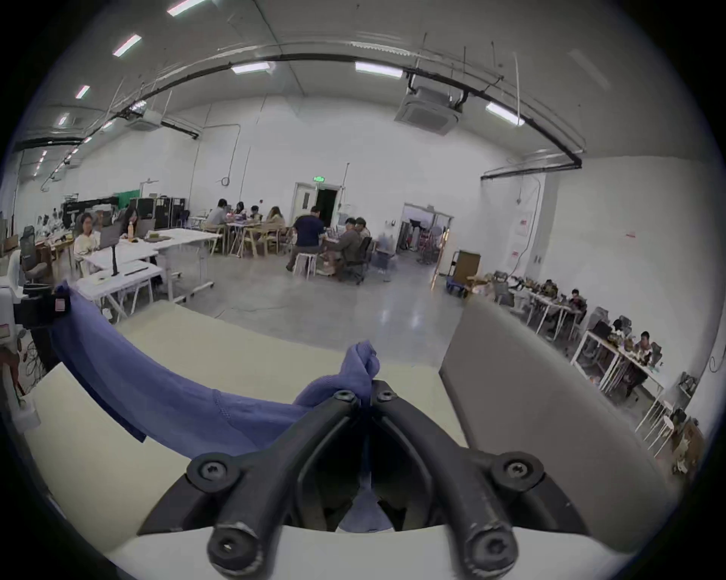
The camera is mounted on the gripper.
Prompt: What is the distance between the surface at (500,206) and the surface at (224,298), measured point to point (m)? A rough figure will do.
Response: Approx. 8.34 m.

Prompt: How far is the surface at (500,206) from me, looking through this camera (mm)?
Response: Approx. 6297 mm.

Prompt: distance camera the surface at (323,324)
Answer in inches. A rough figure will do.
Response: Approx. 96 in.

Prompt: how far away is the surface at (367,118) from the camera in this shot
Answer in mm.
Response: Approx. 5395 mm.

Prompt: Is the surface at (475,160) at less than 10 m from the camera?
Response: Yes.

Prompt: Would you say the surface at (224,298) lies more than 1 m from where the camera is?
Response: Yes.

